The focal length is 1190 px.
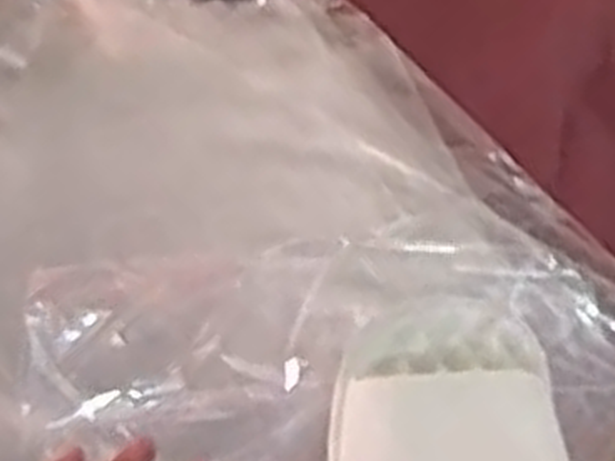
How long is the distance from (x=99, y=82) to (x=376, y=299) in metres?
0.22

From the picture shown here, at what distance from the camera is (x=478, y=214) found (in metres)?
0.67

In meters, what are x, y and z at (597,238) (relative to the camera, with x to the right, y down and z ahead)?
(0.157, 0.003, 0.657)

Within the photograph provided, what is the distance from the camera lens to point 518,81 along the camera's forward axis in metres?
0.70

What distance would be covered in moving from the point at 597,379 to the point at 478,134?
0.16 metres

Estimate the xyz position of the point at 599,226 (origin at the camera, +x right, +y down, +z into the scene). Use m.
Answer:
(0.159, -0.003, 0.661)

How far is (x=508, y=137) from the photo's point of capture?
68.8 cm

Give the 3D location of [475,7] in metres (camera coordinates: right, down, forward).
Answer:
(0.103, -0.138, 0.729)

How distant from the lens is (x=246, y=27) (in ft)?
2.41

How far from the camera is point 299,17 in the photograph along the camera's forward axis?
0.73 metres

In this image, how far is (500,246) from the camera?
0.65 m

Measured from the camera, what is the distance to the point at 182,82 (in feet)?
2.32

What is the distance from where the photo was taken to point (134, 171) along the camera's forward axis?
0.68 meters

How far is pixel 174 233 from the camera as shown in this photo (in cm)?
66.1
